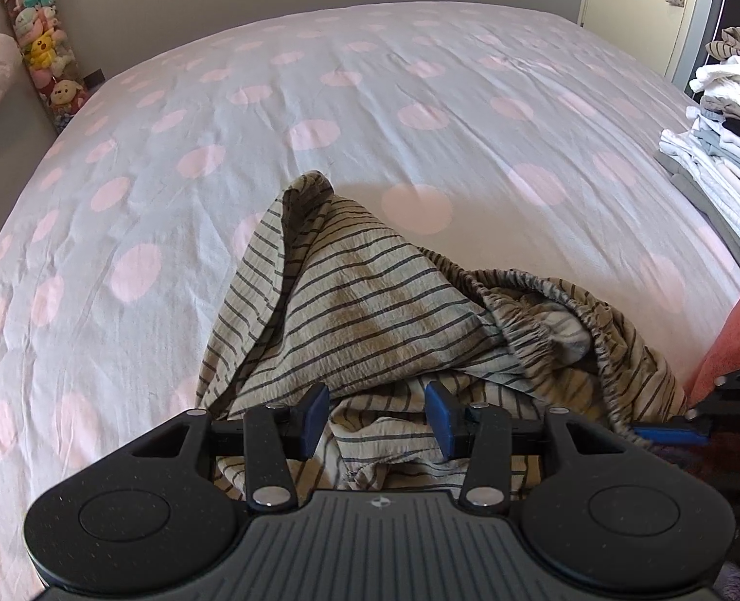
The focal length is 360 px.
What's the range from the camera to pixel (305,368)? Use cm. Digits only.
20
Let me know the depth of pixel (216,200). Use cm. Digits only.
36
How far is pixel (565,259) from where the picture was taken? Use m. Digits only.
0.30
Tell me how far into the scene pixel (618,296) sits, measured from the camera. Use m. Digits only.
0.28
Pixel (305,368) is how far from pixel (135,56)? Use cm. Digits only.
201
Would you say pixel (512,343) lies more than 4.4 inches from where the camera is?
yes
